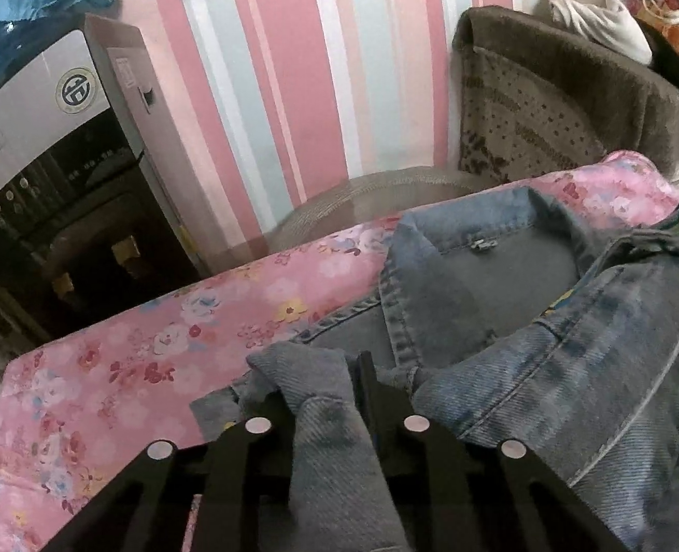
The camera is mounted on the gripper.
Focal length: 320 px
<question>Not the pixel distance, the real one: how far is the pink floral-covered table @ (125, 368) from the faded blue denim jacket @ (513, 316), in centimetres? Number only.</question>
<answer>30.1</answer>
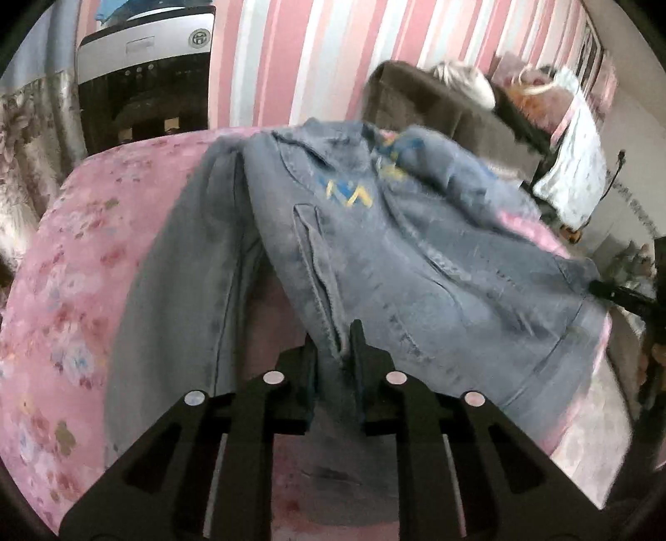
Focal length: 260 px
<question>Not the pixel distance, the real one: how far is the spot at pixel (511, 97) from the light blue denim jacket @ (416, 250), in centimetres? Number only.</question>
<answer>138.2</answer>
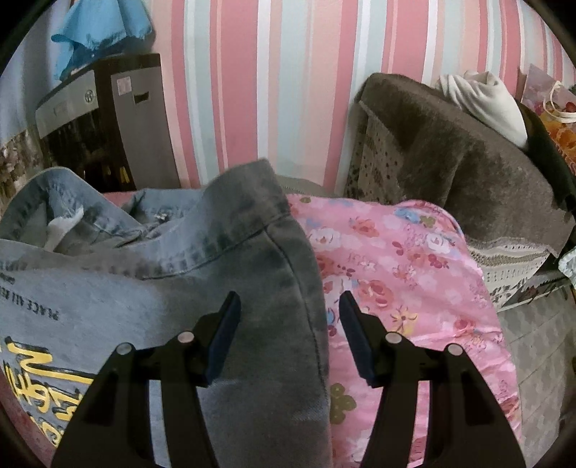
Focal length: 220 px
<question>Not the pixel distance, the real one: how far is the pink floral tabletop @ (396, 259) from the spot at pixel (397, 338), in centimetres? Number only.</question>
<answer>17.6</answer>
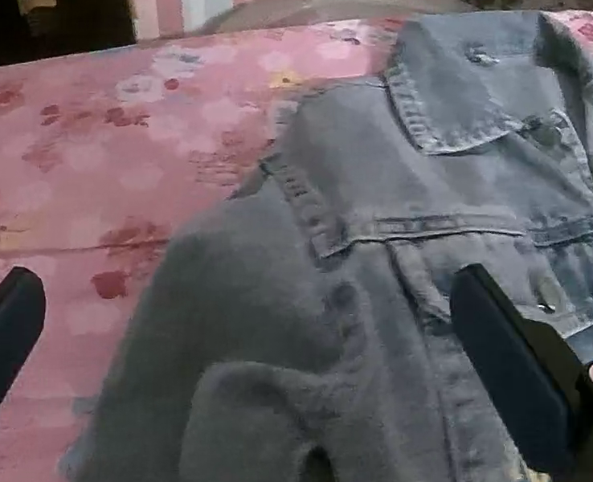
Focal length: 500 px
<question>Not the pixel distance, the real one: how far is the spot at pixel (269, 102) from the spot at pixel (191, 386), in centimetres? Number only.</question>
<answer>20.3</answer>
